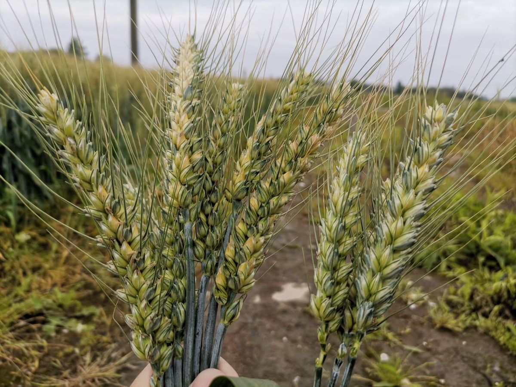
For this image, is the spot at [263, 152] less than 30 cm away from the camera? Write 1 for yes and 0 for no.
1
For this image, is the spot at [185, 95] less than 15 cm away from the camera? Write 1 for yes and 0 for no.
0
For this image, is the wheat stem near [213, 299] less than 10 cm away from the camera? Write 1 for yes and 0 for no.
0
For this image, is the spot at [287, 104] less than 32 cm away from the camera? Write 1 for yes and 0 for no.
1
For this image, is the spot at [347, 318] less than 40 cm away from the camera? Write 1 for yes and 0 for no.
1
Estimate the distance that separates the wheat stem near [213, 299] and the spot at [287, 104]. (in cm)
8.6 cm.
